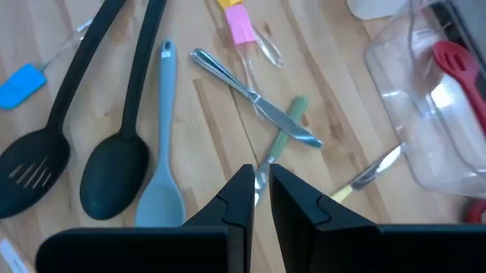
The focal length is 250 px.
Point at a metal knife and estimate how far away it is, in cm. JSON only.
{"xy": [203, 59], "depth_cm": 33.7}
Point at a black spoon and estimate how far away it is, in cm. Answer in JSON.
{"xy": [115, 170], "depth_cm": 28.5}
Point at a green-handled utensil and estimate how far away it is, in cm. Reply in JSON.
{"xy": [301, 101], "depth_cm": 34.1}
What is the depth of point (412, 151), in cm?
34.7
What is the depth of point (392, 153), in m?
0.343
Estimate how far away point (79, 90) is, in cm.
31.7
